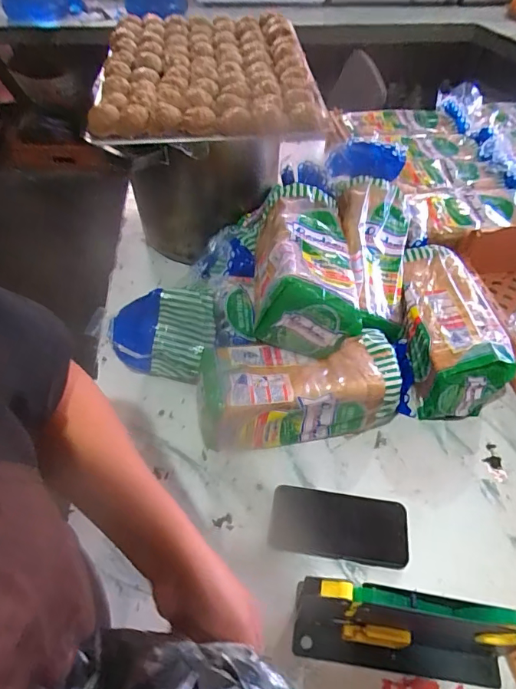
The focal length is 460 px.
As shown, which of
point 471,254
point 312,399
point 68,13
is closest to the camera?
point 312,399

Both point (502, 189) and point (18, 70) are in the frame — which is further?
point (18, 70)

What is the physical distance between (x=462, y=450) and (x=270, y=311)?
339mm

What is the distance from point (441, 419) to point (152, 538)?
47.1 cm

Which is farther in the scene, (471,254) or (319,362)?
(471,254)

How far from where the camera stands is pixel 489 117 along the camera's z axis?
43.13 inches

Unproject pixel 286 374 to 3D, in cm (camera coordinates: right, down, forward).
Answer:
(3.7, 3.8, 59.4)

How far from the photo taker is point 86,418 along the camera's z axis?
1.268ft

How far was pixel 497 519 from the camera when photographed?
23.33 inches

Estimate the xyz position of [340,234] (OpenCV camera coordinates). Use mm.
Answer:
(127, -169, 705)

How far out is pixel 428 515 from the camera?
58.9cm

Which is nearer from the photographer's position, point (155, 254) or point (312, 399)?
point (312, 399)

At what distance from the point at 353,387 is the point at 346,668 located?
31.5 cm

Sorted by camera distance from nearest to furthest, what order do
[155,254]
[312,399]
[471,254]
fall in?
[312,399] → [471,254] → [155,254]

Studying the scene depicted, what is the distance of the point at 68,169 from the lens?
2521mm

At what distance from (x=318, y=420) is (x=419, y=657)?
28.0cm

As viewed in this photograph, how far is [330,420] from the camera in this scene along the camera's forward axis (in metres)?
0.611

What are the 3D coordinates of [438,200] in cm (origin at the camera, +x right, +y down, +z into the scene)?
(33.8, -26.9, 86.0)

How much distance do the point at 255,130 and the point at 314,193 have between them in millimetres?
154

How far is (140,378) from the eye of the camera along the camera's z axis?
73.1 cm

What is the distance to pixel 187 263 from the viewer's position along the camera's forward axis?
0.930m

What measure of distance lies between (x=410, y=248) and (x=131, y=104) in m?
0.485

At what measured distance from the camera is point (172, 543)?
0.369 meters
